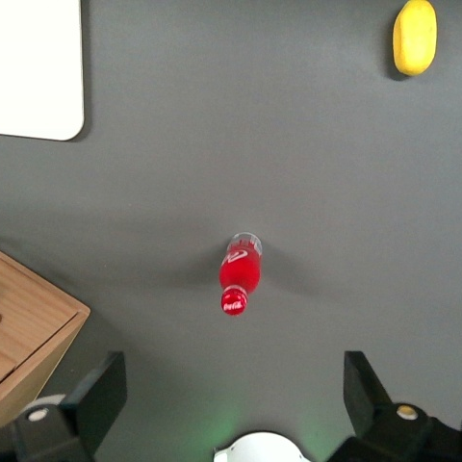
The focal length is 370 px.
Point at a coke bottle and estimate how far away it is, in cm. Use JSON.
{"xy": [240, 271], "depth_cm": 44.6}
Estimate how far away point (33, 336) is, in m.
0.499
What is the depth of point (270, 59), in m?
0.500
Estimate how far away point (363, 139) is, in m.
0.525
